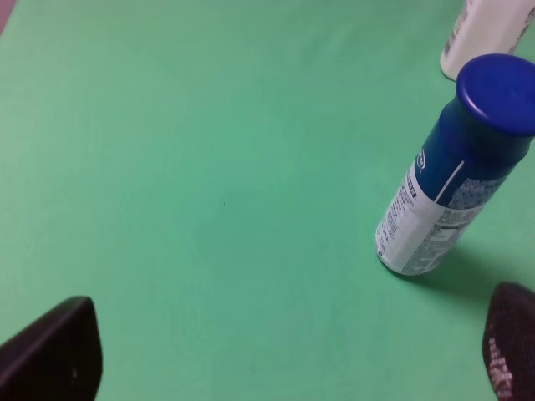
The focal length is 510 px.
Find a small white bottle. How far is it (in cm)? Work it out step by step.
Location: (486, 33)
Opposite edges: (455, 23), (514, 49)
Size in the image = √((514 − 455)² + (49 − 23)²) = 64 px
Actual size ≈ 5.4 cm
Depth = focal length × actual size ÷ size in the image = 510 × 5.4 ÷ 64 = 43.0 cm
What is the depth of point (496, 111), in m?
0.23
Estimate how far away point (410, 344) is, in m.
0.35
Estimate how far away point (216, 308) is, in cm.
35.1
